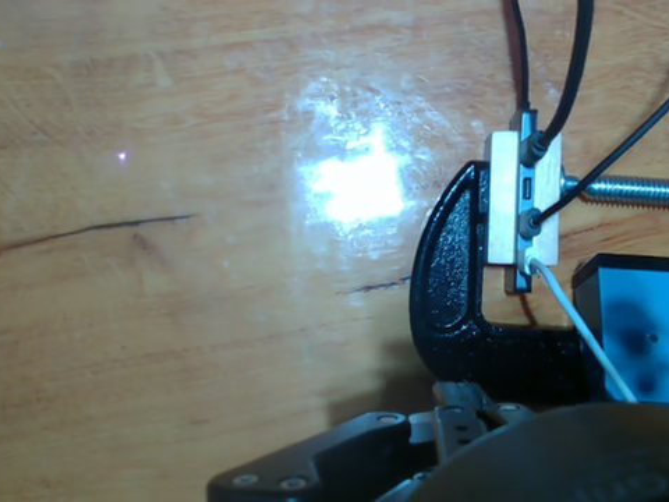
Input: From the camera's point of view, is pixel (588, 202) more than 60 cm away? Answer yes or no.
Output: No.
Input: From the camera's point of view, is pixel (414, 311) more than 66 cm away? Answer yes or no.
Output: No.
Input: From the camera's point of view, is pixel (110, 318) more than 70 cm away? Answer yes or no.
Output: No.
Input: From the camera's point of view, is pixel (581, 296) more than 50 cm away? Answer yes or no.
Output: No.
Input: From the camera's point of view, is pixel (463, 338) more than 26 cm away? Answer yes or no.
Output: Yes.
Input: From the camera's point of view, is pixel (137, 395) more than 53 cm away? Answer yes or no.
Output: No.
